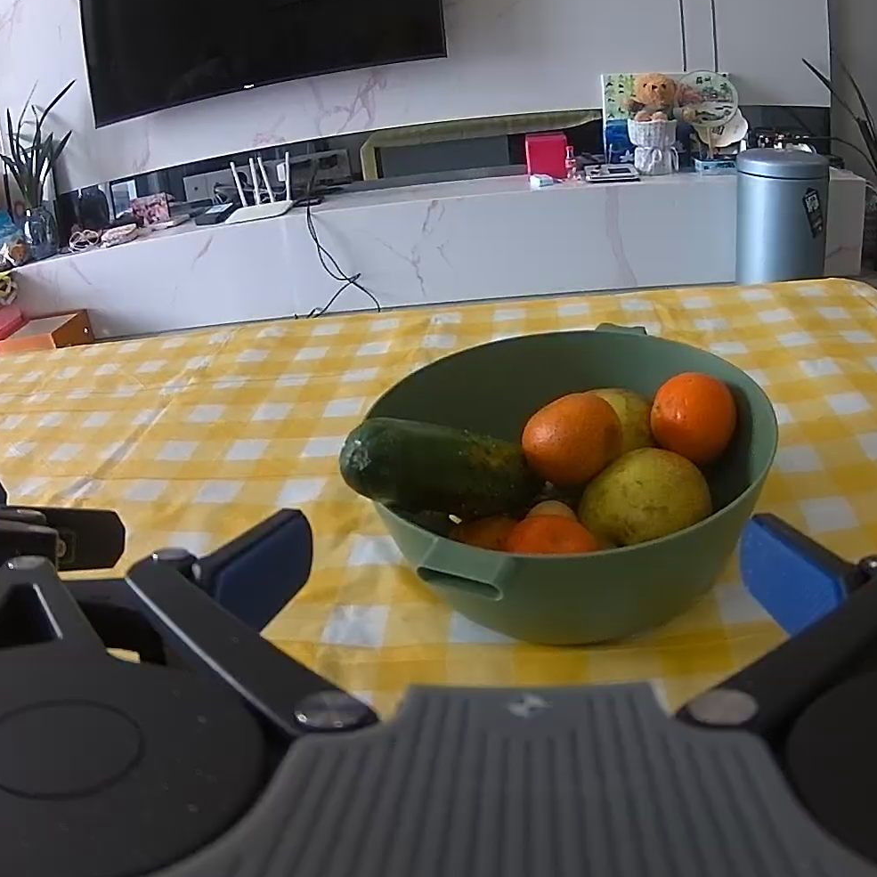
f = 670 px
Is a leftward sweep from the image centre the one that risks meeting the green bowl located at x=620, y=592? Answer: No.
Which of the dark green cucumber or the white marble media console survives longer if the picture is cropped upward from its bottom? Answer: The white marble media console.
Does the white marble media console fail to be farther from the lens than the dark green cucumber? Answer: No.
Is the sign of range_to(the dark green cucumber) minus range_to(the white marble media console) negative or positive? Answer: Negative.
